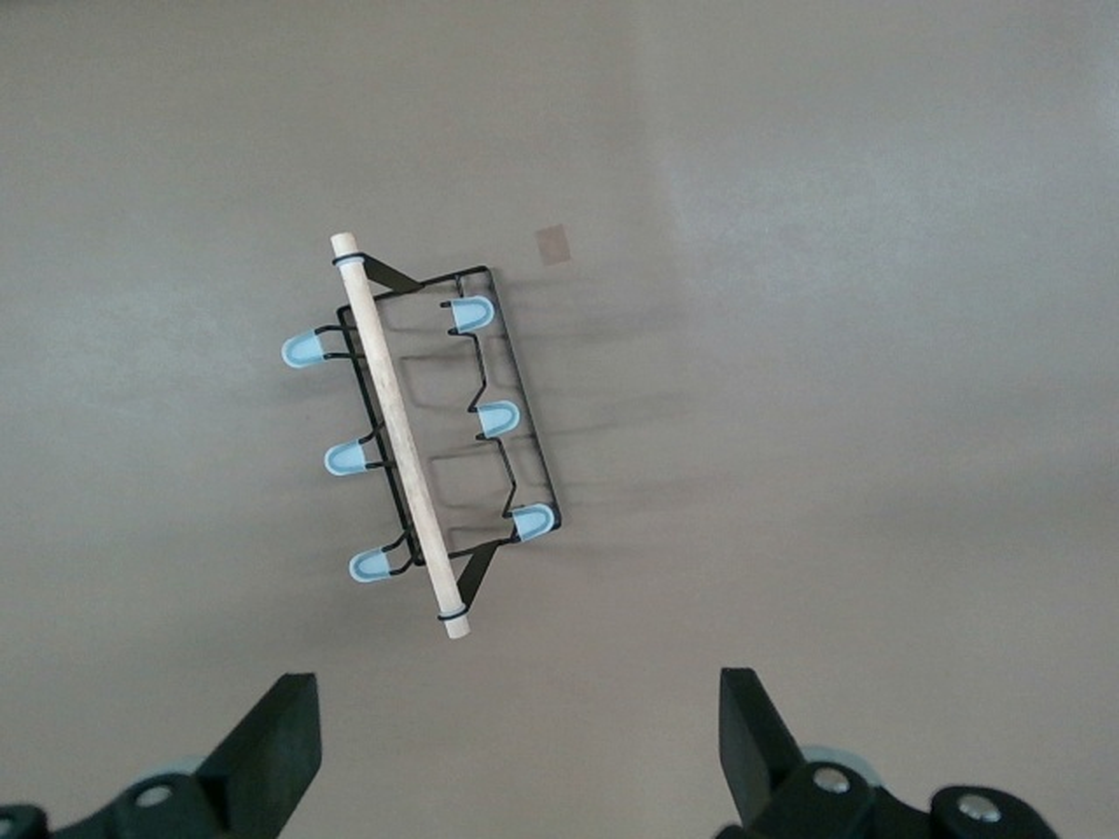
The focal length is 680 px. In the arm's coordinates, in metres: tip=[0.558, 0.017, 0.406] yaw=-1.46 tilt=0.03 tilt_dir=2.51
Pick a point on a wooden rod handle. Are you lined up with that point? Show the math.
Wooden rod handle: at (403, 439)
Spot straight below the gripper: (564, 445)
Error right in the picture: about -0.089 m
Error up in the picture: about 0.030 m
Picture right, in the arm's axes = (cos(yaw), sin(yaw)) = (cos(-1.46), sin(-1.46)) = (0.111, -0.994)
Picture up, in the arm's axes = (-sin(yaw), cos(yaw)) = (0.994, 0.111)
Move = error right * picture right + error up * picture up = -0.089 * (0.111, -0.994) + 0.030 * (0.994, 0.111) = (0.020, 0.092) m
Target = tip + move = (0.558, 0.017) + (0.020, 0.092) = (0.578, 0.109) m
Distance to move = sqrt(0.020^2 + 0.092^2) = 0.094 m
Lined up (within 0.02 m)? 0.094 >= 0.02, so no
